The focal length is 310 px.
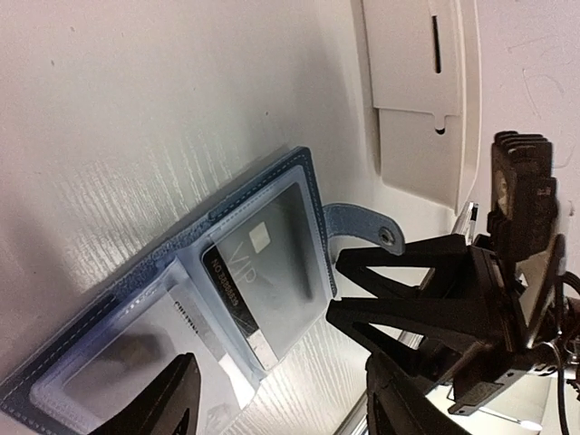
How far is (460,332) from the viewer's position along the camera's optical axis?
0.12 metres

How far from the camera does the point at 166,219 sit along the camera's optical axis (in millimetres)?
100

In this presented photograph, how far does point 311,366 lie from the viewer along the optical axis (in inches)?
7.98

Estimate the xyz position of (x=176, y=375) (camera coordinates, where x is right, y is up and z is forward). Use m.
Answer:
(-0.030, -0.047, 0.077)

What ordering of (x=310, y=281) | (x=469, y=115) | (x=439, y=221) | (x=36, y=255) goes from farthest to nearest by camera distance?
(x=439, y=221), (x=469, y=115), (x=310, y=281), (x=36, y=255)

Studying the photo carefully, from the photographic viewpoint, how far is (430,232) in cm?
38.5

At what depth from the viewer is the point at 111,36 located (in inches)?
2.80

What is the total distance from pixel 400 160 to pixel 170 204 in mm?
156

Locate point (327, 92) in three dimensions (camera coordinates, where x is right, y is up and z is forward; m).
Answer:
(0.024, 0.062, 0.153)

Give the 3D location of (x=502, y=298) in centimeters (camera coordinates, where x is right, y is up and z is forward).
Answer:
(11.3, -4.4, 12.6)

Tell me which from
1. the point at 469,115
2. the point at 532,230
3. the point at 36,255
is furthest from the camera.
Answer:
the point at 469,115

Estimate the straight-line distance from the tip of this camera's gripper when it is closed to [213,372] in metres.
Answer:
0.04

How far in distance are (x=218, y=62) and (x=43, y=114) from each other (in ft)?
0.20

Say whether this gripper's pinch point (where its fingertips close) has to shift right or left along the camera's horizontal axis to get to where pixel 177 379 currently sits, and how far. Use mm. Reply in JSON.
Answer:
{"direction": "left", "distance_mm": 29}

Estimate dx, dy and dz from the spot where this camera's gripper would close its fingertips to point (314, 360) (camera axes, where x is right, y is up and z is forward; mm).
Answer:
(24, -53, 110)

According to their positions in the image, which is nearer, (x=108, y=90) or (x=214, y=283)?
(x=108, y=90)

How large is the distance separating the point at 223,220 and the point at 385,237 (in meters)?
0.09

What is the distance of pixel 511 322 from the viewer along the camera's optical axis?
0.382 ft

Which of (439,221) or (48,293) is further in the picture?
(439,221)

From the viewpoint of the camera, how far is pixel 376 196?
0.22 meters

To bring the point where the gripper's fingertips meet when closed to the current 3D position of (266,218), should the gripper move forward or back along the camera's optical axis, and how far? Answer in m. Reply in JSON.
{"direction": "forward", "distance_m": 0.030}

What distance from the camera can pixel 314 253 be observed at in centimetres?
15.3

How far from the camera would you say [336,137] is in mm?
167

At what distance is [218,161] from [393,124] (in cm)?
13.0

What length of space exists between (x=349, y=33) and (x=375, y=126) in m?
0.07

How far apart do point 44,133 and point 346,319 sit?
5.96 inches

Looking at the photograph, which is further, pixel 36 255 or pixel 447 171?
pixel 447 171
